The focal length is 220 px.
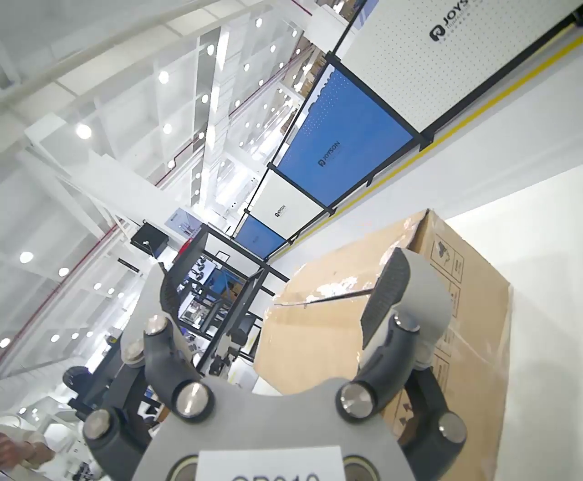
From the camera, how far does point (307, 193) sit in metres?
3.23

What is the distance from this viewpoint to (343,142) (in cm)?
236.0

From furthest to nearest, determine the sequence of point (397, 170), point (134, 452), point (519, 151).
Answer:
point (397, 170) > point (519, 151) > point (134, 452)

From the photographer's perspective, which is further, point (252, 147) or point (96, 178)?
point (252, 147)

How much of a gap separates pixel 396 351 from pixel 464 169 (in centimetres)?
179.1

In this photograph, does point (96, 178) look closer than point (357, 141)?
No

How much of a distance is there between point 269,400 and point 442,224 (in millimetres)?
252

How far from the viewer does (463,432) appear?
6.1cm

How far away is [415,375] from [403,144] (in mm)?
2556

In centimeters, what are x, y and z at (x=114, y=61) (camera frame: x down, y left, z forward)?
(-264.3, 244.8, 287.5)

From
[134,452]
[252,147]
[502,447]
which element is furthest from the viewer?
[252,147]

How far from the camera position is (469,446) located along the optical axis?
180 mm

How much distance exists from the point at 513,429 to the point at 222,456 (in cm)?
30.5

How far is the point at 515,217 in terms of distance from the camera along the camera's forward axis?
306 mm

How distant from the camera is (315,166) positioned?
278.6 centimetres

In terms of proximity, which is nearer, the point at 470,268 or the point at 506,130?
the point at 470,268

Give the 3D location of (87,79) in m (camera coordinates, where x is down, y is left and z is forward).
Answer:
(-2.282, 2.696, 2.724)

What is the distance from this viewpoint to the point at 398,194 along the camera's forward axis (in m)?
1.90

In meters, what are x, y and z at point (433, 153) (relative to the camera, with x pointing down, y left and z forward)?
(-0.770, -1.238, 1.782)

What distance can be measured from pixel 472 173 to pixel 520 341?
147.6 centimetres

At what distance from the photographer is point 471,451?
0.18m

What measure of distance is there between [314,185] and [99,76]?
3352 mm

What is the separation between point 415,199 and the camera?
5.391 feet
